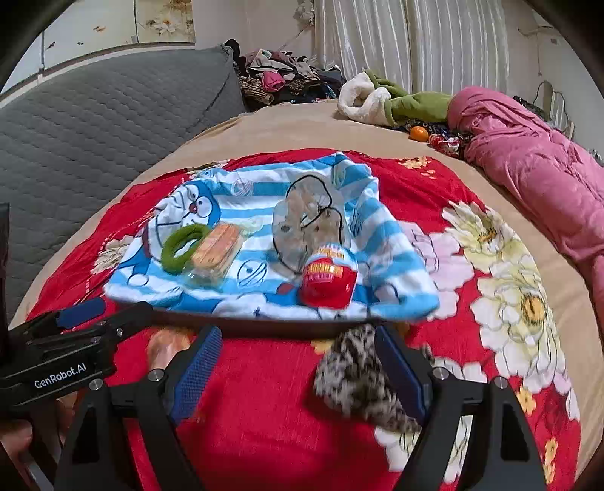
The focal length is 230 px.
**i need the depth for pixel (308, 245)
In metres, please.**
0.23m.

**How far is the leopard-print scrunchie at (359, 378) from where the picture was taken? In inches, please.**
5in.

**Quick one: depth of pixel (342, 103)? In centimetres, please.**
80cm.

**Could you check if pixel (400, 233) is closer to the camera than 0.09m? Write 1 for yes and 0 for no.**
0

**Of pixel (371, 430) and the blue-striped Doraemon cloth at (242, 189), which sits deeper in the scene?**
The blue-striped Doraemon cloth at (242, 189).

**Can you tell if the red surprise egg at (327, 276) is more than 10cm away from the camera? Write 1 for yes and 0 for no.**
1

